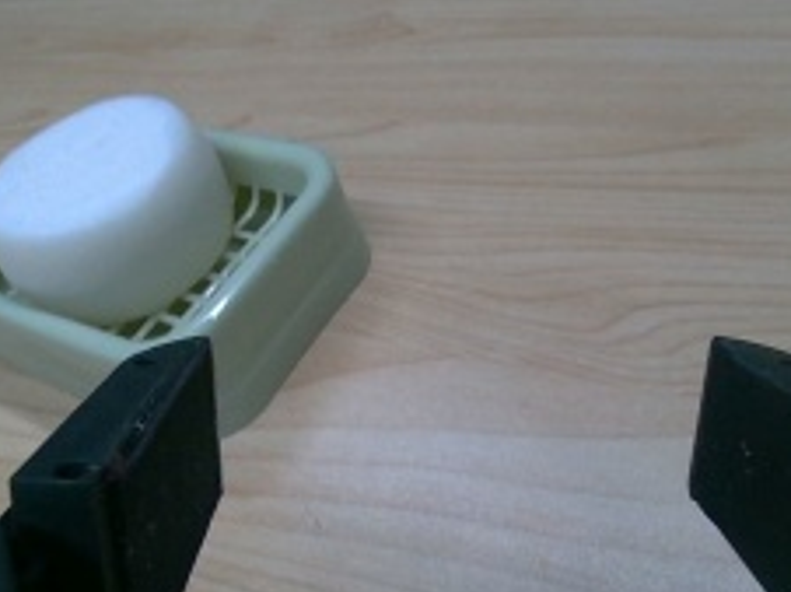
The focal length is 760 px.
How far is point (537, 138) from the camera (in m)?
0.246
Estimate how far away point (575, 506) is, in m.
0.163
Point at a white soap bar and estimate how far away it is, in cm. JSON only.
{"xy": [103, 197], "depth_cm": 19.1}
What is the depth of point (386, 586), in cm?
16.2
